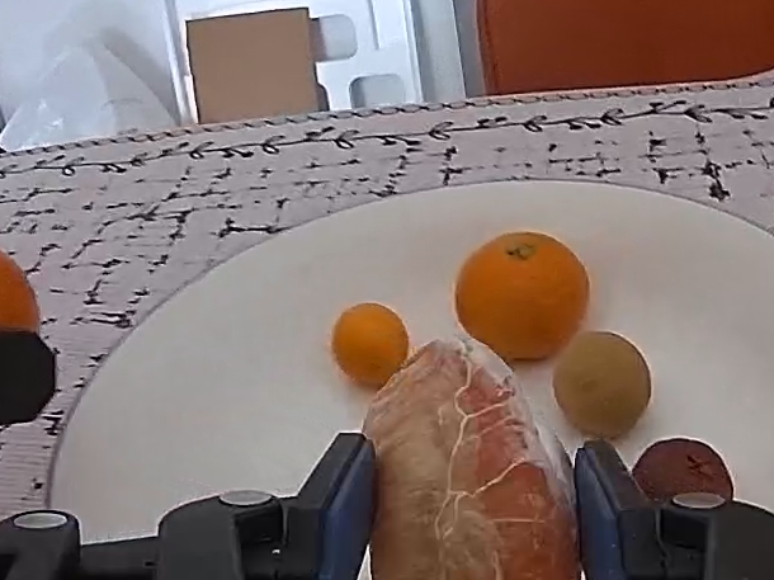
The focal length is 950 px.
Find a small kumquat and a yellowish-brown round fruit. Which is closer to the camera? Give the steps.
Small kumquat: at (368, 340), depth ≈ 27.2 cm
Yellowish-brown round fruit: at (602, 381), depth ≈ 23.8 cm
Comparison: 23.8 < 27.2
Closer to the camera: yellowish-brown round fruit
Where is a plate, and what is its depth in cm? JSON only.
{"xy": [770, 281], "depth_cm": 25.1}
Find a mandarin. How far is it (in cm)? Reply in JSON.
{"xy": [520, 293], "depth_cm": 26.6}
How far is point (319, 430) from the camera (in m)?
0.265
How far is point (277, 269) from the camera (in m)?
0.293
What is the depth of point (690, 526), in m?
0.096
